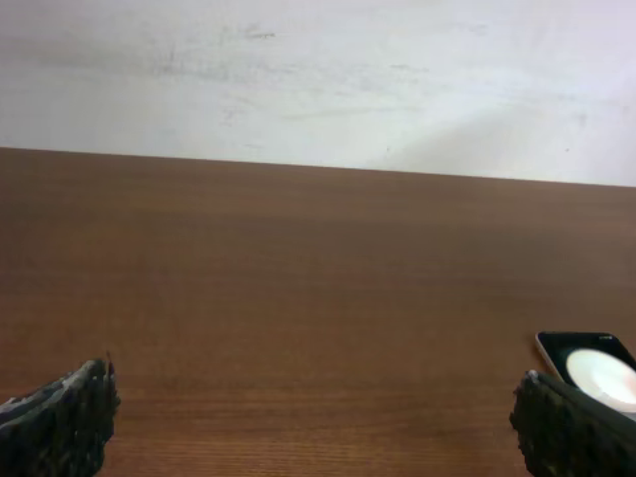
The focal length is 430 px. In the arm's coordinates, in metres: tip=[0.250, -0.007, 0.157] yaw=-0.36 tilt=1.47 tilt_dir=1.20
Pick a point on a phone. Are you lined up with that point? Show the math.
Phone: pixel (610, 378)
Going straight down, the gripper lands: below the image
Gap right in the image ≈ 0.225 m
Gap up in the image ≈ 0.153 m
Image right, in the arm's axes = (cos(yaw), sin(yaw)) = (cos(-0.36), sin(-0.36)) = (0.936, -0.352)
Image up, in the arm's axes = (-sin(yaw), cos(yaw)) = (0.352, 0.936)
Move = gap right × image right + gap up × image up = 0.225 × (0.936, -0.352) + 0.153 × (0.352, 0.936) = (0.264, 0.064) m
New position = tip + move = (0.250, -0.007) + (0.264, 0.064) = (0.514, 0.057) m
Distance to move = √(0.264² + 0.064²) = 0.272 m
Lined up (within 0.02 m)? 0.272 ≥ 0.02, so no
